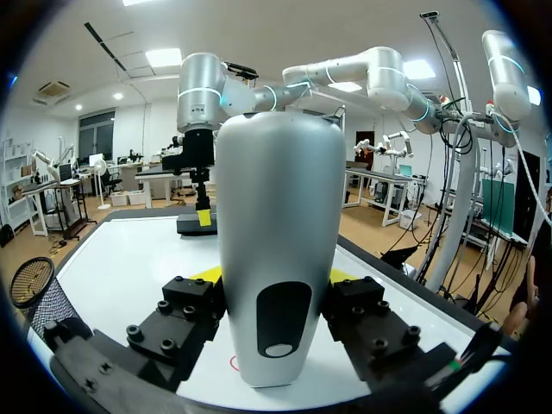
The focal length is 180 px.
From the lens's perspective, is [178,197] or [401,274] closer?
[401,274]

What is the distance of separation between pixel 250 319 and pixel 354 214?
3.303 meters

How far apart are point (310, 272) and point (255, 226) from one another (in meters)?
0.031

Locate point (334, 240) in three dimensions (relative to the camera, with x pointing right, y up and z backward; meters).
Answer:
(0.026, -0.018, -0.078)

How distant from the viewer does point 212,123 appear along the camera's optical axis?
12.95 inches

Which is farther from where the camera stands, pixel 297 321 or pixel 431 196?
pixel 431 196

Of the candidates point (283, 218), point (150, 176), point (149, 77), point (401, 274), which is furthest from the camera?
point (149, 77)

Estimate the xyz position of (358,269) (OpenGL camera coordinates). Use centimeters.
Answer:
(14.3, -11.9, -27.8)

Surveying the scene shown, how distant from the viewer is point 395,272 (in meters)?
0.262

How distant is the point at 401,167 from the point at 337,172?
465.8cm

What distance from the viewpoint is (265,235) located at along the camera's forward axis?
67 millimetres

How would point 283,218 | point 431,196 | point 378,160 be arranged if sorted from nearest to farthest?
point 283,218 < point 431,196 < point 378,160

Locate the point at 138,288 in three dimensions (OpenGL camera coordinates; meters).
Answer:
(-0.196, -0.125, -0.183)

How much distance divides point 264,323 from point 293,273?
3.2 cm

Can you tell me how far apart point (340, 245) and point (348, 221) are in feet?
8.420

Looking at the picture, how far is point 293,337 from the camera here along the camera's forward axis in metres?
0.077

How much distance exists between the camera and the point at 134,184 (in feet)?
9.800

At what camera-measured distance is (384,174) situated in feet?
9.448

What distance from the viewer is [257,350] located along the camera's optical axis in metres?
0.079

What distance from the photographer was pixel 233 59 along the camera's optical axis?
7.818ft

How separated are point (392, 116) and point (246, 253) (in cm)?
630.6

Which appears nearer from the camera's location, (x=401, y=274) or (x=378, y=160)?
(x=401, y=274)

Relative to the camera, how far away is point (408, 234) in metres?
2.205
